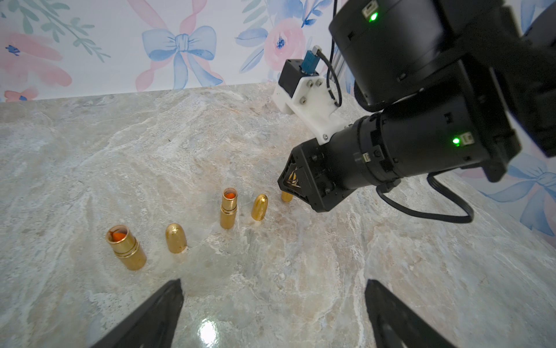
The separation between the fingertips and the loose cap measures 150 mm.
